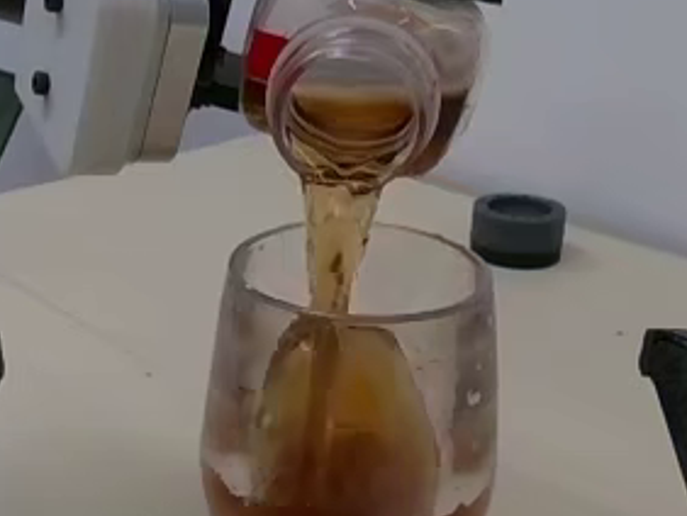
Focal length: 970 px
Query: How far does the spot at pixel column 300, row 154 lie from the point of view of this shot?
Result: 20.7 cm
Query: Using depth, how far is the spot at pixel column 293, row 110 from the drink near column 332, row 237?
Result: 3.1 cm
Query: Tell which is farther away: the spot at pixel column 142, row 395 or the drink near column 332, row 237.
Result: The spot at pixel column 142, row 395
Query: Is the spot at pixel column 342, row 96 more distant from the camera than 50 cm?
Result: No
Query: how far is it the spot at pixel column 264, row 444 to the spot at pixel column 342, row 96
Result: 7.6 cm
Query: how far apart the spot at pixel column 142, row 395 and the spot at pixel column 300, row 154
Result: 29.1 cm
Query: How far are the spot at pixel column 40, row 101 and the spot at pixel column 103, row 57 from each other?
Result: 3.1 cm
